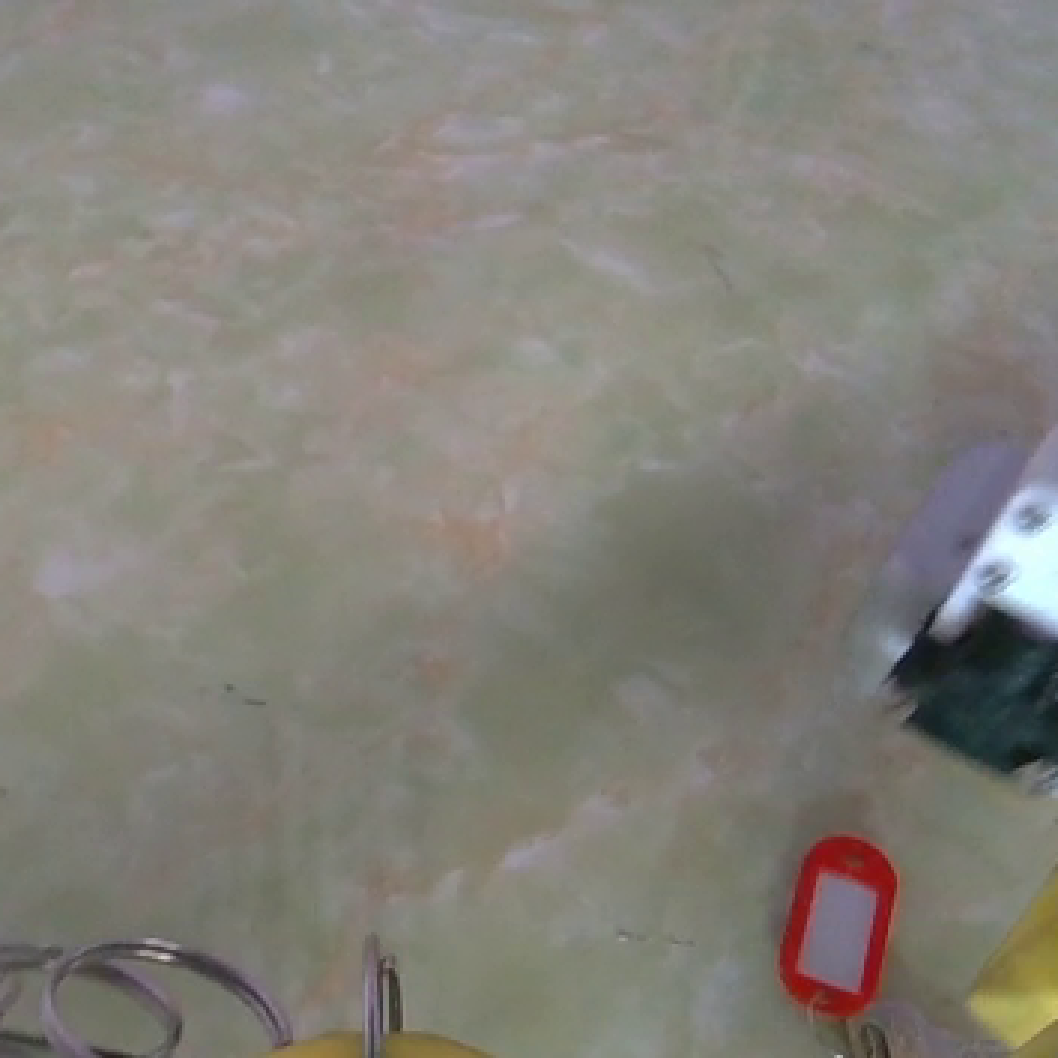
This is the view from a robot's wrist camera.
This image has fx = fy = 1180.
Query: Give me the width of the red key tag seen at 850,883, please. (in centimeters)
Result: 2.2 cm
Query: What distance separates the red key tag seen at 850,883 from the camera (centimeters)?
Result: 28.7 cm
